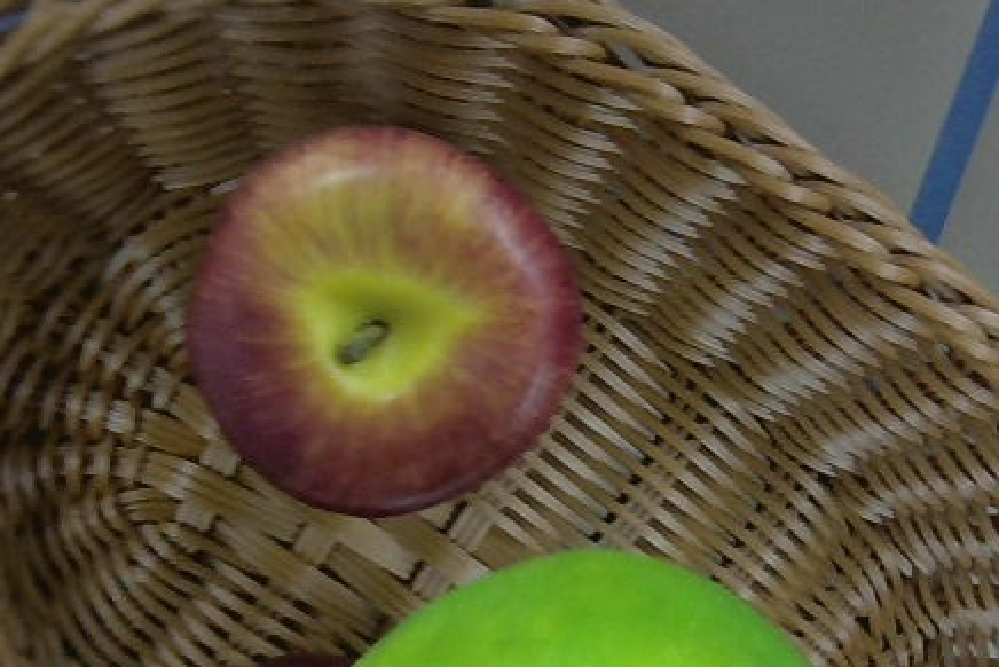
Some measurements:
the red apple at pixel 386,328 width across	6.8 centimeters
